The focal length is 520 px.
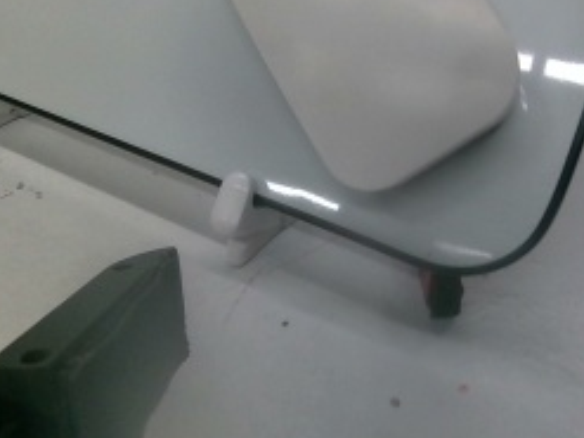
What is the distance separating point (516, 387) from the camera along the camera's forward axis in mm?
153

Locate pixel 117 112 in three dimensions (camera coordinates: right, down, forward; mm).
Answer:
(-69, -43, 220)

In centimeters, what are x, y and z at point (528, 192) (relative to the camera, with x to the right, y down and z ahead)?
(7.0, -0.8, 14.4)

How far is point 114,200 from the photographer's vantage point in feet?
0.769

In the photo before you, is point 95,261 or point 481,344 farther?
point 95,261

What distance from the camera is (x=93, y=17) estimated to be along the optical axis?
22.8 cm

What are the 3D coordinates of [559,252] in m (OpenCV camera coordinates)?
(0.108, 0.013, 0.196)

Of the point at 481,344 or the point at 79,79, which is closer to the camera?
the point at 481,344

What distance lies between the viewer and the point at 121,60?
0.220m

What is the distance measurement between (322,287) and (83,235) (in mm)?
101

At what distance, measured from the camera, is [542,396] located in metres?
0.150

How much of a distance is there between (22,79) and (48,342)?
0.697ft

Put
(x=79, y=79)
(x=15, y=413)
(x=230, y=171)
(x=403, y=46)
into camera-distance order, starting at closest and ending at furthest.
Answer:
(x=15, y=413)
(x=403, y=46)
(x=230, y=171)
(x=79, y=79)

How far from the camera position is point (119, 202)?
0.762 ft

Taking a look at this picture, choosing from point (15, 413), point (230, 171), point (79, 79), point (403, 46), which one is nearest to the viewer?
point (15, 413)

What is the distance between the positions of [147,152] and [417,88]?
114mm

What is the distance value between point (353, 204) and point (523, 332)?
0.074m

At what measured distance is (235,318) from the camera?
0.182 metres

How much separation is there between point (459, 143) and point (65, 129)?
21.4 centimetres

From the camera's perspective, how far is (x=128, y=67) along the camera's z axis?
0.715 feet

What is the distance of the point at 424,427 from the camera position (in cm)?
14.7

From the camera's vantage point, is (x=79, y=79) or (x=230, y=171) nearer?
(x=230, y=171)

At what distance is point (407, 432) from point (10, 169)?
0.214 meters
